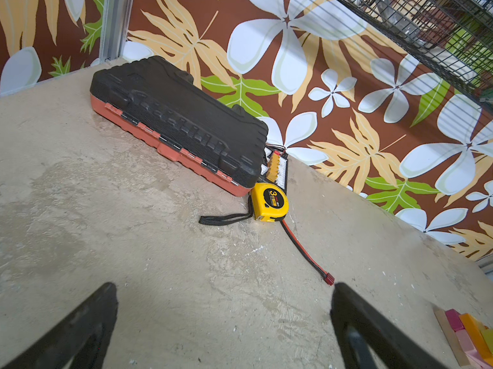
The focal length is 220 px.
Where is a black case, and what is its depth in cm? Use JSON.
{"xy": [145, 87], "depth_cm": 32.1}
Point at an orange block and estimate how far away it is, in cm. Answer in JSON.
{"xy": [474, 326], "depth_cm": 32.6}
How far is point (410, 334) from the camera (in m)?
0.313
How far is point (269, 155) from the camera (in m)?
0.462
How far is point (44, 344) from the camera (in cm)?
6.2
